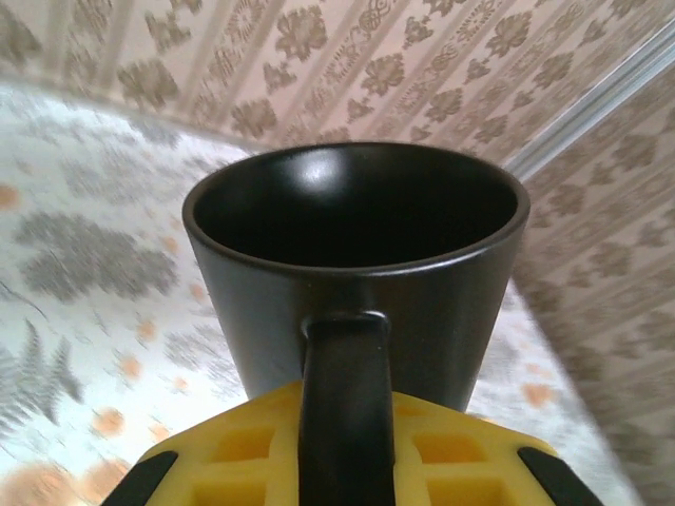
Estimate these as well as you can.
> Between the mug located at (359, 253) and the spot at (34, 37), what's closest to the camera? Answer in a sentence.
I'd say the mug located at (359, 253).
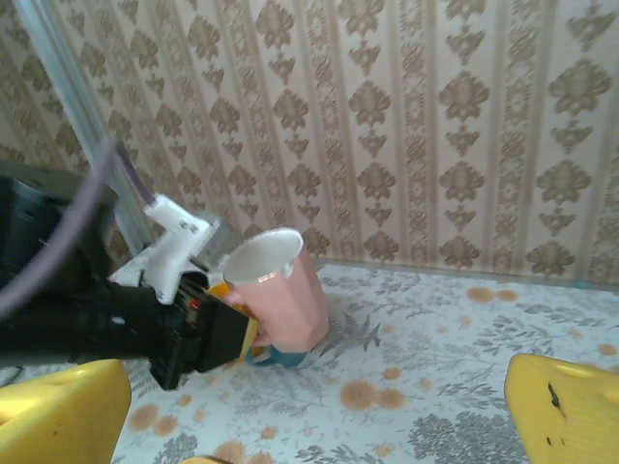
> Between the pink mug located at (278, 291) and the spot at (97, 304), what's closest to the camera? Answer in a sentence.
I'd say the spot at (97, 304).
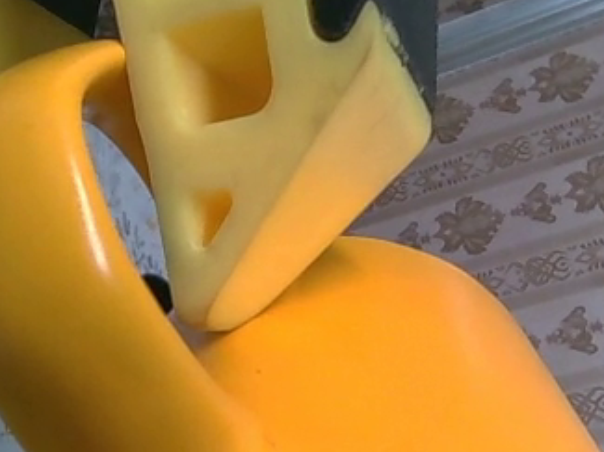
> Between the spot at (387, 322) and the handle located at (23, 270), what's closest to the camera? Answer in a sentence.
I'd say the handle located at (23, 270).
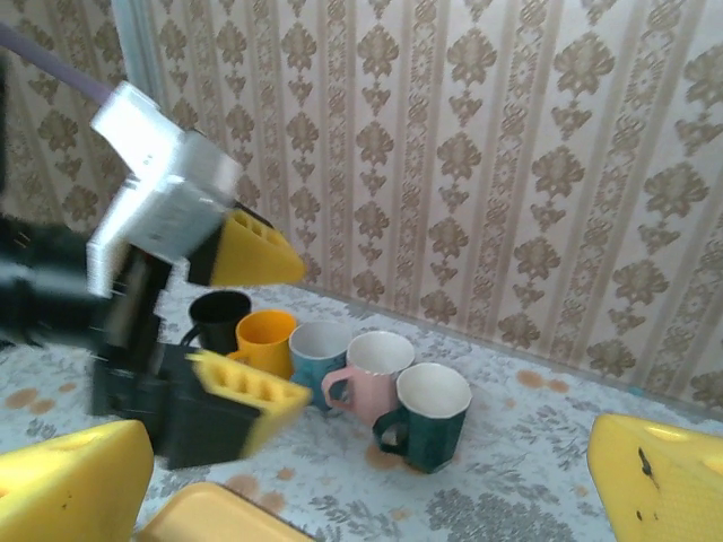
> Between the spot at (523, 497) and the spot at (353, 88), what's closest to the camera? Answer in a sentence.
I'd say the spot at (523, 497).
